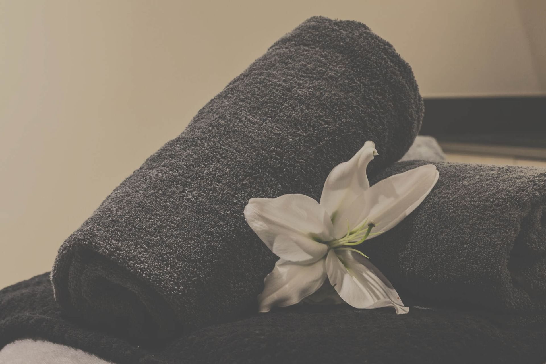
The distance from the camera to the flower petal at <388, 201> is 19.2in.
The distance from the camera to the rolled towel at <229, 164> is 19.1in.
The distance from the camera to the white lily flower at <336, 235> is 19.4in.
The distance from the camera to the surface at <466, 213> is 18.6in.
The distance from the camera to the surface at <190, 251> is 17.9in.
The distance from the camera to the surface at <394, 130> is 21.3in.
